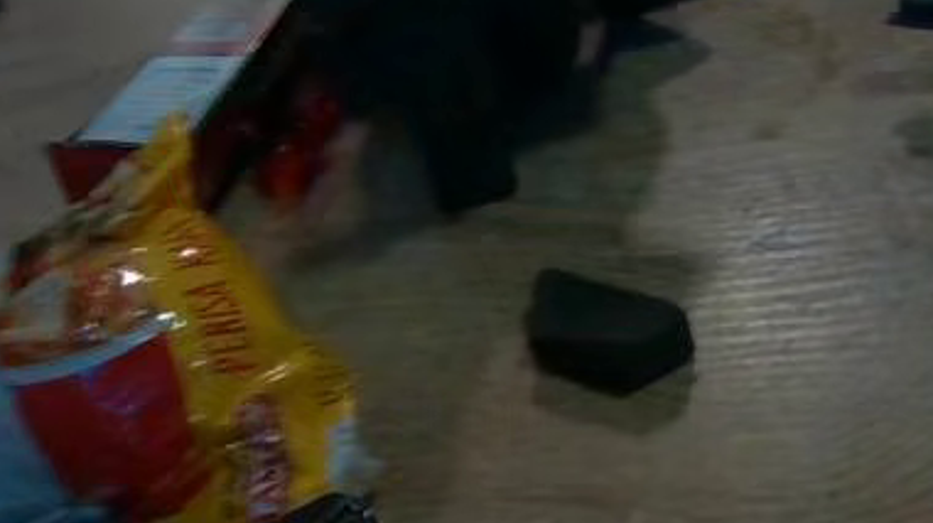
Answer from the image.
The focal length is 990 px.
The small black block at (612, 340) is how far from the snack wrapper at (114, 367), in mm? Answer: 84
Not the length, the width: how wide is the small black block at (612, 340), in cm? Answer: 1.9
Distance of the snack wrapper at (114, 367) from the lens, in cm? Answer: 15.9
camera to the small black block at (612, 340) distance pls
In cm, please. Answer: 18.0
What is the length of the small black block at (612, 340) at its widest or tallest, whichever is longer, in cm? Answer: 3.2
